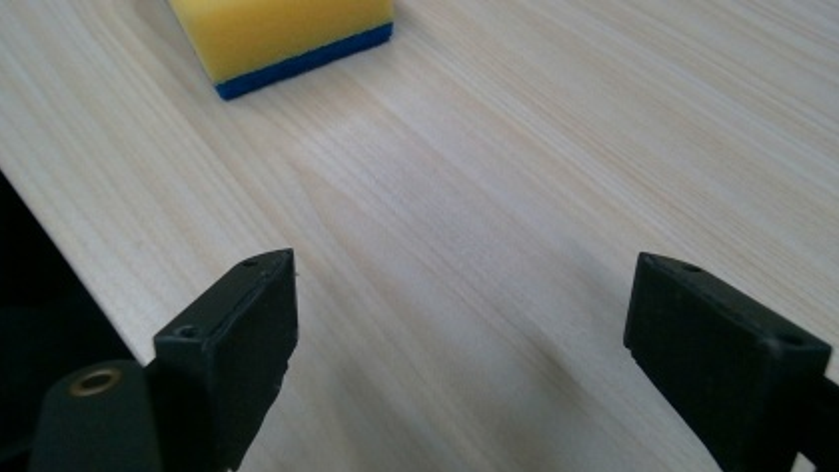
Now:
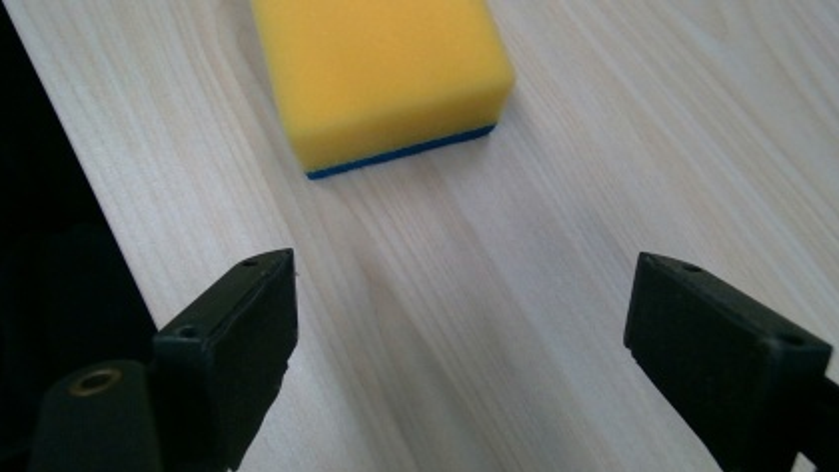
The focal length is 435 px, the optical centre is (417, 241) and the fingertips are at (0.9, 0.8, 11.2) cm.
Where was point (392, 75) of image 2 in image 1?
out of view
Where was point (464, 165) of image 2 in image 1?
[381, 73]
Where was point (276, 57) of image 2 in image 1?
out of view
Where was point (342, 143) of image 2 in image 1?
[244, 34]
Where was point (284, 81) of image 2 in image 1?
out of view
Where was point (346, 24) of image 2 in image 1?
out of view
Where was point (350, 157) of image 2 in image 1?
[257, 61]
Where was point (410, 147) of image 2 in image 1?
[315, 50]
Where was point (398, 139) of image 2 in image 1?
[301, 36]
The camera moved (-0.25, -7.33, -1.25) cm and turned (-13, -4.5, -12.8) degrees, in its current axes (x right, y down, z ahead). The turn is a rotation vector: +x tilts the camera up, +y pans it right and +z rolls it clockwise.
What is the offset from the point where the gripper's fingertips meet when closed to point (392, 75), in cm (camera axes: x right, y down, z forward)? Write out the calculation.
Same point in image 1: out of view, so can't triangulate
Depth by eye ~ 12.5 cm
Right of the camera = (x - centre x) * depth / focal length = (392 - 417) * 12.5 / 435 = -0.7 cm
Down from the camera = (y - centre y) * depth / focal length = (75 - 241) * 12.5 / 435 = -4.8 cm
From the fingertips = (right, down, depth) - fingertips = (-0.7, -4.8, 12.5) - (0.9, 0.8, 11.2) = (-1.6, -5.6, 1.3) cm
Would closing now pinch that exact spot? no
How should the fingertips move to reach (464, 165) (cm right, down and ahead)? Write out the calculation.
Same point in image 1: (381, 73)
Lens distortion: small
Corrected for the turn = (381, 73) rotated by (13, 4.5, 12.8) degrees = (468, -53)
Parallax in y = -53 - 165 = -218 px
Pixels from centre = -53 - 241 = -294 px
Depth = (focal length * move down - pixels from centre * move ahead) / parallax = (435 * (-7.33) - (-294) * (-1.25)) / (-218) = (-3188.55 - 367.5) / (-218) = -3556.05 / (-218) = 16.3 cm
Right of the camera = (x - centre x) * depth / focal length = (464 - 417) * 16.3 / 435 = 1.8 cm
Down from the camera = (y - centre y) * depth / focal length = (165 - 241) * 16.3 / 435 = -2.8 cm
From the fingertips = (right, down, depth) - fingertips = (1.8, -2.8, 16.3) - (0.9, 0.8, 11.2) = (0.9, -3.6, 5.1) cm
Would closing now pinch that exact spot? no
